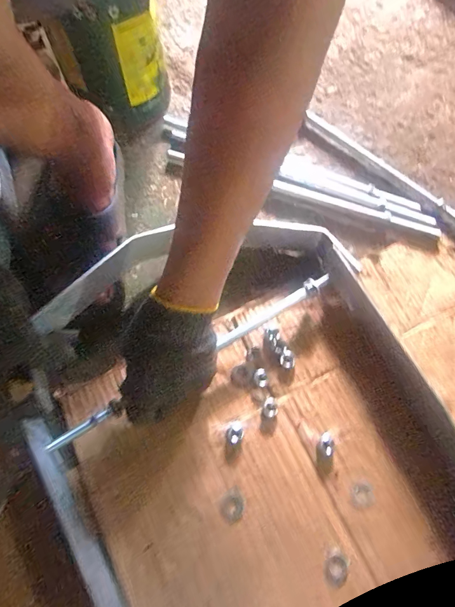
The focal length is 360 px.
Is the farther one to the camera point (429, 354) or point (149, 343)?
point (429, 354)

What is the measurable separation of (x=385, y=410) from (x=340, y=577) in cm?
18.1

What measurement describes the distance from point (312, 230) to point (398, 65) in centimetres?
45.8

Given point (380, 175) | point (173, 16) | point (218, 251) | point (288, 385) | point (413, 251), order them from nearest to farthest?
1. point (218, 251)
2. point (288, 385)
3. point (413, 251)
4. point (380, 175)
5. point (173, 16)

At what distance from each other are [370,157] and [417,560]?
0.559 m

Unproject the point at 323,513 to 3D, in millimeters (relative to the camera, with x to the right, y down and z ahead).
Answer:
(106, 231, 394)

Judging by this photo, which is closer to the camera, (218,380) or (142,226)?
(218,380)

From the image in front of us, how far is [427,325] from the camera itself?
19.02 inches

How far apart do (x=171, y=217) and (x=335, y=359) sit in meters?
0.310

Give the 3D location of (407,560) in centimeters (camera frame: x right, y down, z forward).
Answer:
(19.4, 27.7, 38.6)

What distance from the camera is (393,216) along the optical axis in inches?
21.20

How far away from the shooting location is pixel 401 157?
0.601 metres

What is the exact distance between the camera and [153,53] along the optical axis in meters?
0.521

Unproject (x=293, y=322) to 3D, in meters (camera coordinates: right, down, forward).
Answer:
(0.087, 0.026, 0.474)

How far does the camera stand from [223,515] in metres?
0.388

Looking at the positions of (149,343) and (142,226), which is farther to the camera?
(142,226)

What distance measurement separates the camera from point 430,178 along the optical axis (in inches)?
23.09

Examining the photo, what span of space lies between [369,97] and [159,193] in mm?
434

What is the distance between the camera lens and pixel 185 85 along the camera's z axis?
65.8 centimetres

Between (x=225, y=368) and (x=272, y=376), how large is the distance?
6.0 centimetres

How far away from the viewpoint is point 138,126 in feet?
1.905

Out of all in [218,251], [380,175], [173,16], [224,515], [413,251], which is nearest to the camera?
[218,251]

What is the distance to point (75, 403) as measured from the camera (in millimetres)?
427
